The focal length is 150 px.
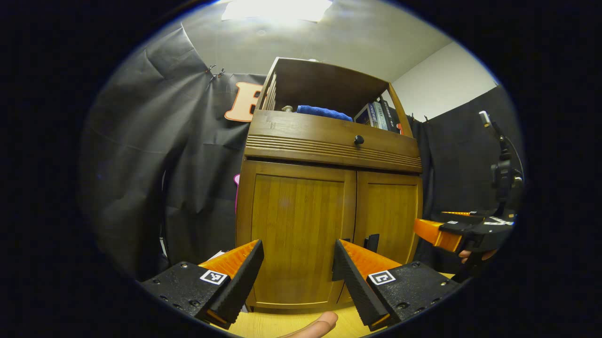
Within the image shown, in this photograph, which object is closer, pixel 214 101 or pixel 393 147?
pixel 393 147

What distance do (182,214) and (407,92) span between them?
87.08 inches

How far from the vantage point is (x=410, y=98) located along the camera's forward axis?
111.7 cm

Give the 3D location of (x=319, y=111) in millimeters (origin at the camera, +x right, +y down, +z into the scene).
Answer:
(54, -192, 397)

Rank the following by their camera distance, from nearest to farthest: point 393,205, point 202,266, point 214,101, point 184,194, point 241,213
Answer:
point 202,266
point 241,213
point 393,205
point 184,194
point 214,101

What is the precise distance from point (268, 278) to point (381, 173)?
1.324ft

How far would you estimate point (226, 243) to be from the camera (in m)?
0.583

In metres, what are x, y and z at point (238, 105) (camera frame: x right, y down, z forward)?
(-0.340, -0.412, 0.706)

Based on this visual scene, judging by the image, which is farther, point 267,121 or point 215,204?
point 215,204

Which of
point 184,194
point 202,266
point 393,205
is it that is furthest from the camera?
point 184,194

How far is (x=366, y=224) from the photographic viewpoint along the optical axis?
31.5 cm

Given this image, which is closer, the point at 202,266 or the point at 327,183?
the point at 202,266

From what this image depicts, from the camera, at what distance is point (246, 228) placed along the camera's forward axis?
10.63 inches

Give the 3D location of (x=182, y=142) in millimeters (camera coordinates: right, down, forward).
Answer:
(-517, -145, 497)

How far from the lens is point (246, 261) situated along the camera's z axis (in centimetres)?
9.6

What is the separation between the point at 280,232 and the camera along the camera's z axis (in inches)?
11.15

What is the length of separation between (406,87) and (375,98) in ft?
3.878

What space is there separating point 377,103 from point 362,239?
64.2cm

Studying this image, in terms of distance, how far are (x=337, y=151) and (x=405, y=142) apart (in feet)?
0.884

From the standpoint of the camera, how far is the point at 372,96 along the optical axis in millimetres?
643

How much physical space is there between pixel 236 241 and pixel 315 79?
780 mm

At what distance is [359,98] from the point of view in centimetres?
68.0

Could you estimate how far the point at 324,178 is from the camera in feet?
1.070
